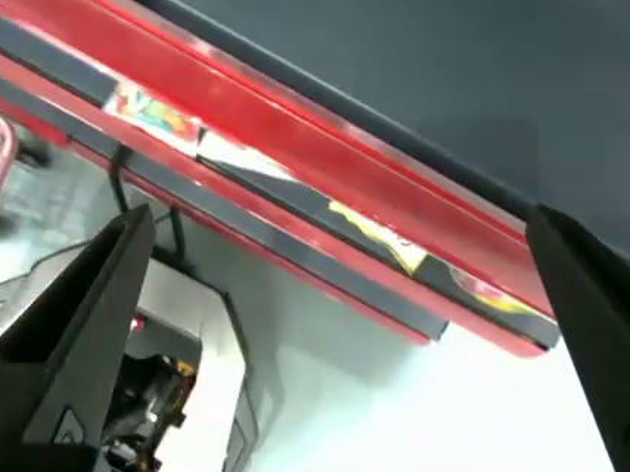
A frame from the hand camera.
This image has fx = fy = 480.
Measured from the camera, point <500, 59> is 19.9 centimetres away.
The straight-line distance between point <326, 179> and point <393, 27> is 6.6 centimetres.
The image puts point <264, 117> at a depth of 19.5 centimetres.
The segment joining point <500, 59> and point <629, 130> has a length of 6.0 centimetres.
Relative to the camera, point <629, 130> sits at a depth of 20.1 centimetres.
